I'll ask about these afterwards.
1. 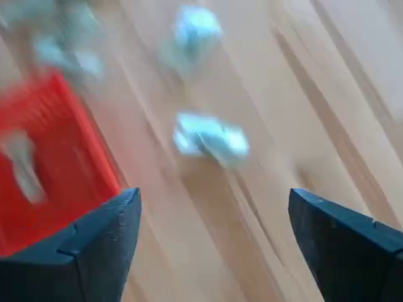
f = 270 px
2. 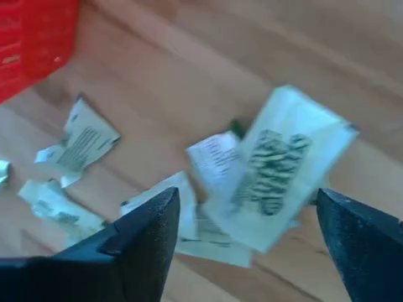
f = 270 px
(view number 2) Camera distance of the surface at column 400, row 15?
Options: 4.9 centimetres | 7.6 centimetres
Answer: 7.6 centimetres
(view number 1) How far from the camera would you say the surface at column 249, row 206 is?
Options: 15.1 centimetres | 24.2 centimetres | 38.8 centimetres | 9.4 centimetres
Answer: 24.2 centimetres
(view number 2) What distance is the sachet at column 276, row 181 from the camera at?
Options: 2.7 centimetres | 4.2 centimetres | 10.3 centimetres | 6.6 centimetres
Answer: 10.3 centimetres
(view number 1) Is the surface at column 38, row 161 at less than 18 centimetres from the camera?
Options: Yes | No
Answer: No
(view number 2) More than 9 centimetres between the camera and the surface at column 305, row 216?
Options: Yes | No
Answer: Yes
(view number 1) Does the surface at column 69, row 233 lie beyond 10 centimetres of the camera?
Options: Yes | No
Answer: No
